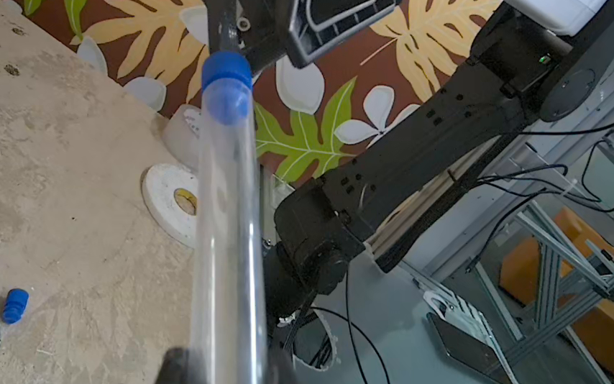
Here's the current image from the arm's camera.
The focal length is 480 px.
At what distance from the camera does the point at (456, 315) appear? 38.4 in
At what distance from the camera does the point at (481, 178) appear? 32.5 in
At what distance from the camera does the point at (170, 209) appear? 22.3 in
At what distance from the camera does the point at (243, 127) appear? 4.9 in
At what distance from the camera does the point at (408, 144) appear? 19.8 in
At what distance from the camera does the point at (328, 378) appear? 23.1 in
